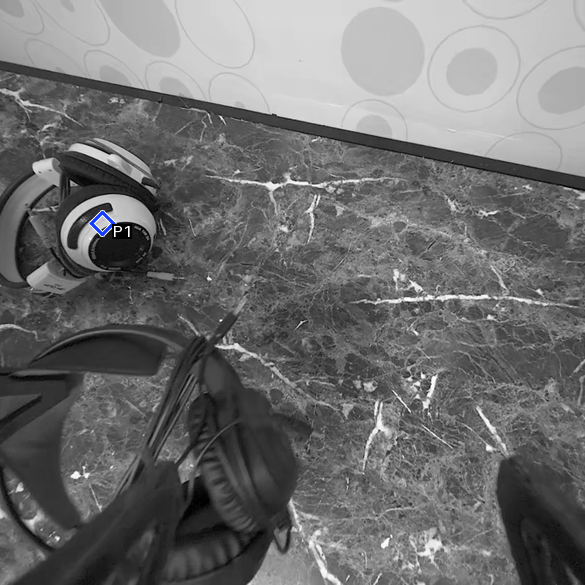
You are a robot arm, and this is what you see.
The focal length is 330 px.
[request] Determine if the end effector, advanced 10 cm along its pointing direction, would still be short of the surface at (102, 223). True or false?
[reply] True
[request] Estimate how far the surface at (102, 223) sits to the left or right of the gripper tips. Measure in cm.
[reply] left 25.7
